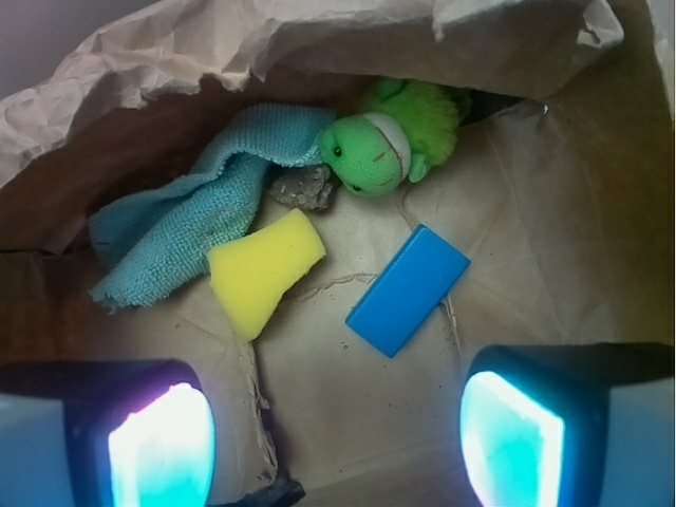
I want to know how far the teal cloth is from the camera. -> 16.1 centimeters
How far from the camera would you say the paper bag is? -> 18.2 centimeters
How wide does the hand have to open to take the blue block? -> 3.0 centimeters
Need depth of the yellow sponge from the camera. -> 16.0 centimeters
